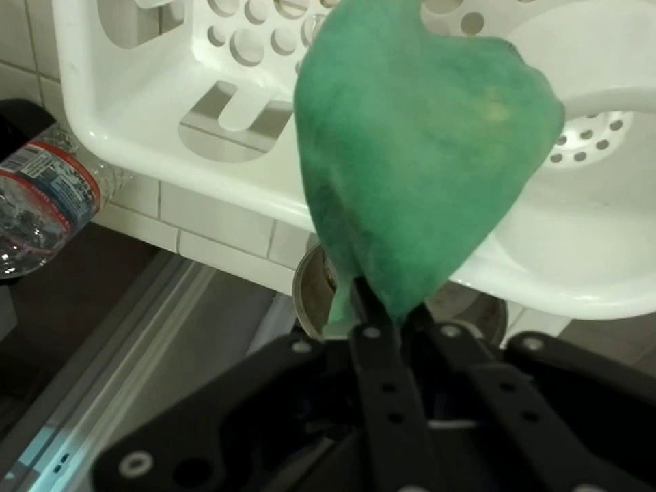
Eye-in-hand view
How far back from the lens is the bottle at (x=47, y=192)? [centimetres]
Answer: It's about 29.5 cm away.
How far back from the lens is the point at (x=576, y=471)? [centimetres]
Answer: It's about 7.6 cm away.
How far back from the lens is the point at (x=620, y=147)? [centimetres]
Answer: It's about 31.3 cm away.
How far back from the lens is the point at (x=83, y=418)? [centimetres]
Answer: It's about 107.3 cm away.
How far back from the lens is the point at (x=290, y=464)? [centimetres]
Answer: It's about 11.3 cm away.
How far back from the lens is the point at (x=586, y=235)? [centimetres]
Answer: It's about 29.1 cm away.
